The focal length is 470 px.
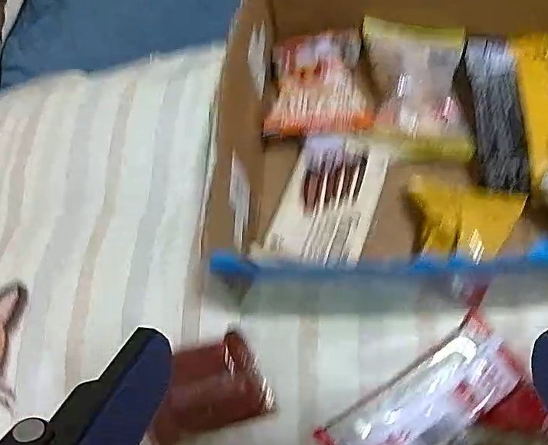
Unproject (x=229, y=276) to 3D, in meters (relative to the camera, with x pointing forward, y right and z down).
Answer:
(0.228, -0.022, 0.026)

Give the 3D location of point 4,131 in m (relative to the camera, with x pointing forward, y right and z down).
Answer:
(0.378, -0.251, -0.079)

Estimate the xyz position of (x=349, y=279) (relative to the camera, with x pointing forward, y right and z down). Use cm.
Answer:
(22.7, 3.6, 2.8)

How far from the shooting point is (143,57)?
36.28 inches

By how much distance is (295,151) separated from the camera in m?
0.341

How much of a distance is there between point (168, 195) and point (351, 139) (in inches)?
5.51

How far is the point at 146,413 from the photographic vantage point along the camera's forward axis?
0.097 metres

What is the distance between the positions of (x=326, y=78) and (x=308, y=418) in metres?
0.239

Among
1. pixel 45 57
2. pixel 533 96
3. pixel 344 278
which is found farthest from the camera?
pixel 45 57

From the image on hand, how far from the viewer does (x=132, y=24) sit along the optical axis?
0.974m

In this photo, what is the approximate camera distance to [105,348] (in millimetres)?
292

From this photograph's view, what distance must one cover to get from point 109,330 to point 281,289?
13.1 centimetres

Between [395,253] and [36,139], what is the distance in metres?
0.309

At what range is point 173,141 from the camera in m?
0.361

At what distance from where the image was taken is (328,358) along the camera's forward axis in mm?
284

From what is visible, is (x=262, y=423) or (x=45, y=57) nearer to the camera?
(x=262, y=423)

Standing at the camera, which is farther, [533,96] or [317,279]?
[533,96]

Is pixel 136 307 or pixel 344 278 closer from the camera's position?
pixel 344 278

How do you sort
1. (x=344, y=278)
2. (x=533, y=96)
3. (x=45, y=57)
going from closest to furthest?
(x=344, y=278)
(x=533, y=96)
(x=45, y=57)

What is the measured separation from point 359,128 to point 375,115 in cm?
1.8

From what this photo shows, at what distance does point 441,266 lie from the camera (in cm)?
20.4

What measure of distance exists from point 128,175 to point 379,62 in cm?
21.3

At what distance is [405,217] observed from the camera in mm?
316
